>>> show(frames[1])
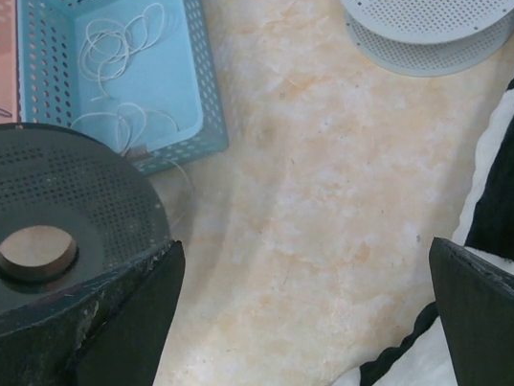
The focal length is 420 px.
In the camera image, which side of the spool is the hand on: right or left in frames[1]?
left

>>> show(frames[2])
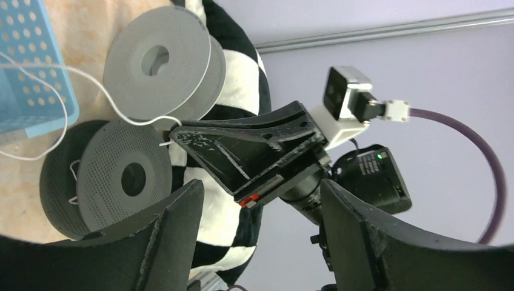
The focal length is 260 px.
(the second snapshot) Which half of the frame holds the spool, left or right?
left

